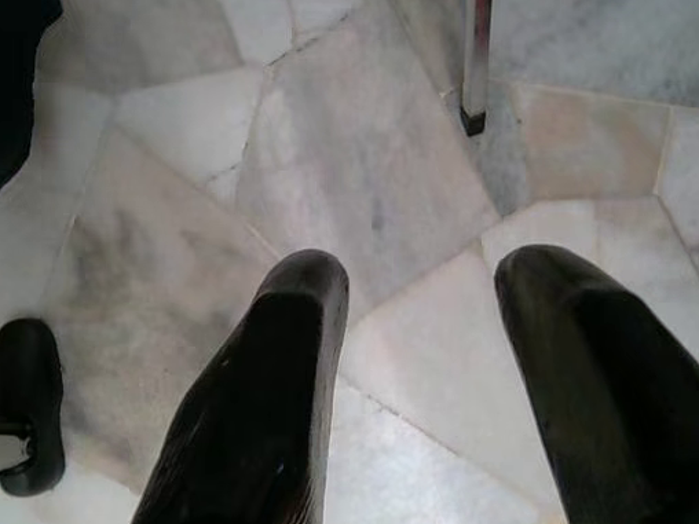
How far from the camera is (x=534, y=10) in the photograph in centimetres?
68.4

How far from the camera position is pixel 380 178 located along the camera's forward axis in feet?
2.231

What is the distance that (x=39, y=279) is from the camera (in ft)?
2.172

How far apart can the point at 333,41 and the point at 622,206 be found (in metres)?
0.414

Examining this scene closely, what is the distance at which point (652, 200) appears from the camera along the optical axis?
689mm

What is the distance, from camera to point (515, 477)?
67.4cm

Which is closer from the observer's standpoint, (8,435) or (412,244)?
(8,435)

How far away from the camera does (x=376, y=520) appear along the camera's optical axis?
2.199 ft

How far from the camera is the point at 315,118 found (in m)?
0.680

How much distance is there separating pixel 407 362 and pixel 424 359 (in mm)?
20

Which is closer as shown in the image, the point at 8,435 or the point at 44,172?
the point at 8,435

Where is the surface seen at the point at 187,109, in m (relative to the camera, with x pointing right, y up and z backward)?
(-0.199, 0.188, -0.676)

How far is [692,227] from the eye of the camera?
69.0cm

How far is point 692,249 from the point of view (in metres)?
0.690

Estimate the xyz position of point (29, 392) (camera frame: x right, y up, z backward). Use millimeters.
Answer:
(-347, -141, -612)

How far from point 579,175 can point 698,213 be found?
157 millimetres

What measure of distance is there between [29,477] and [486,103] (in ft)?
2.137

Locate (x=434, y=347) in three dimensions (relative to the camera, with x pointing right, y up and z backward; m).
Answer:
(0.101, -0.101, -0.675)

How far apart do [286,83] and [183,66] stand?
12.9cm

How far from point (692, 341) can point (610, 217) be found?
0.594 ft

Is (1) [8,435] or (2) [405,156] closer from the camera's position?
(1) [8,435]
